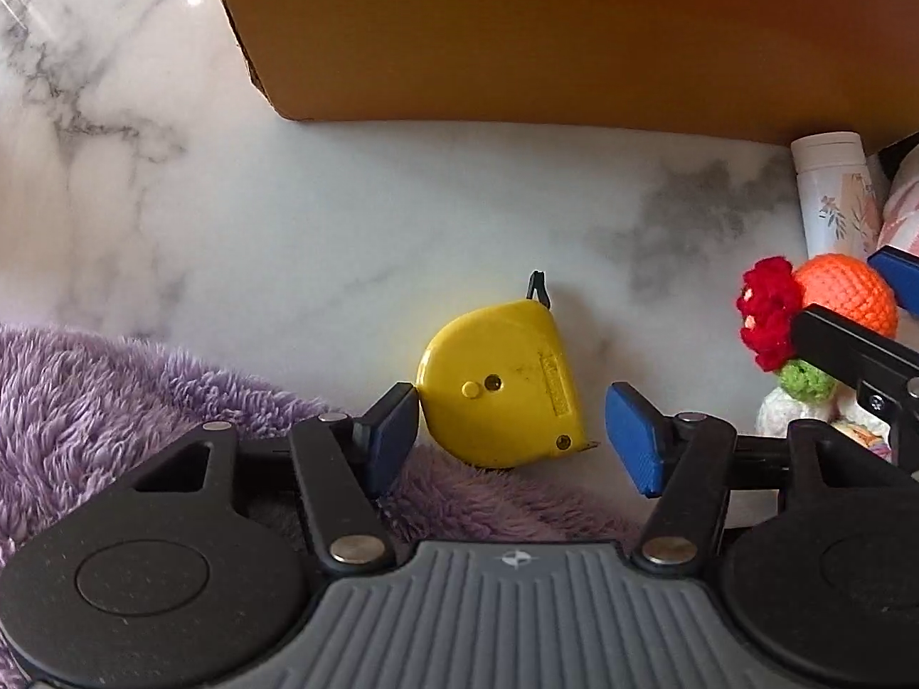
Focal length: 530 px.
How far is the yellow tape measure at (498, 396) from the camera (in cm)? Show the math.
Physical size ≈ 5.1 cm
Edges: (472, 310), (520, 465)
Size in the image = √((520 - 472)² + (465 - 310)²) = 162 px
Distance = focal length × physical size / size in the image = 530 × 5.1 / 162 = 16.7 cm
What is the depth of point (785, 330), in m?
0.145
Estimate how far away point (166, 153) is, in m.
0.177
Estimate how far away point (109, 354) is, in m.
0.117
